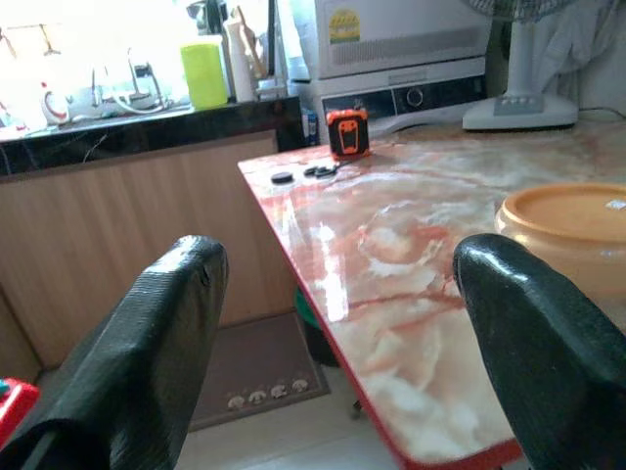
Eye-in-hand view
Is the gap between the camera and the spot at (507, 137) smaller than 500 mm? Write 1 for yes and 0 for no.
0

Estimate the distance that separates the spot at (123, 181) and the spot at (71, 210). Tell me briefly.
I get 177 mm.

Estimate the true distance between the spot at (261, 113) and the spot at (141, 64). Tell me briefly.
Best guess: 638 mm.

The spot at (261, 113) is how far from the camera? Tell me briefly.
It's about 1173 mm away.

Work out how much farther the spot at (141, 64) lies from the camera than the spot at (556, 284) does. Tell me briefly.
The gap is 1406 mm.

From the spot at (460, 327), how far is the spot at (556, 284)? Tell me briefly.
approx 223 mm

